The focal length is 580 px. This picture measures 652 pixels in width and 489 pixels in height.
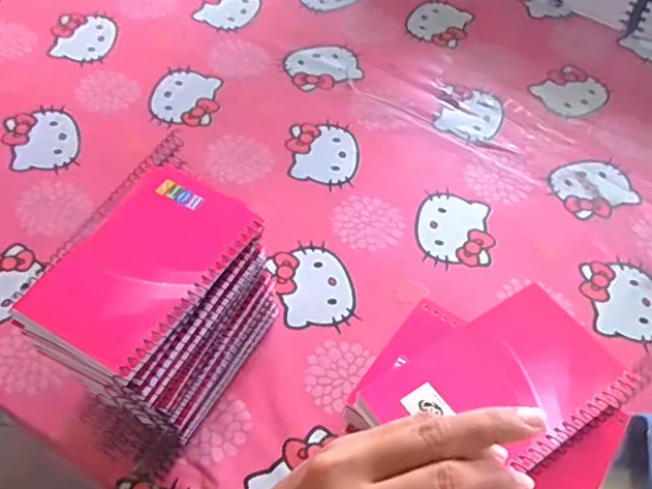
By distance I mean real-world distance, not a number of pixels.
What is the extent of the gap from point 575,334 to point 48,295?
0.984 ft

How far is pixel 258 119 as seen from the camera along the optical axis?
632mm

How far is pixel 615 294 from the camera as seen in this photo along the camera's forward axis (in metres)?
0.50

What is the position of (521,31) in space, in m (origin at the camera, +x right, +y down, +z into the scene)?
(0.237, -0.253, 0.720)

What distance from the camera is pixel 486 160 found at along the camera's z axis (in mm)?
594

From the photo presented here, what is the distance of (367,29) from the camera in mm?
720

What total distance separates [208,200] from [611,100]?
491 mm

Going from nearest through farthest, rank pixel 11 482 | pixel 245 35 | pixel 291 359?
pixel 291 359, pixel 245 35, pixel 11 482

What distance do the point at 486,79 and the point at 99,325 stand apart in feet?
1.67

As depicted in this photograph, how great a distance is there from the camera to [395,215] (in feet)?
1.82

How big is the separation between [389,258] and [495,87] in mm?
270

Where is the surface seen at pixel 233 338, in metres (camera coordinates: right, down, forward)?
(-0.068, 0.070, 0.429)

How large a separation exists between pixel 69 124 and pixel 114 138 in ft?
0.17

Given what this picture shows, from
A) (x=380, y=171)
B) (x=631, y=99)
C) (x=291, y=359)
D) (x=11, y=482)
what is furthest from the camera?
(x=11, y=482)

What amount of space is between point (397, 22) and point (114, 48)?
0.33 meters

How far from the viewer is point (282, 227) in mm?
548

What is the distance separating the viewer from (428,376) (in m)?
0.30

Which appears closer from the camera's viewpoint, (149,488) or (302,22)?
(149,488)

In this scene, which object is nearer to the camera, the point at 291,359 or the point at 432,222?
the point at 291,359

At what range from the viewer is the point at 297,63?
0.68 m

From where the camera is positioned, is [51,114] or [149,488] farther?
[51,114]

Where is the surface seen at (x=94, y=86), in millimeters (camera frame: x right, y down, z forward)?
(-243, -164, 664)

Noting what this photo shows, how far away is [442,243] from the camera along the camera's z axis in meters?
0.54
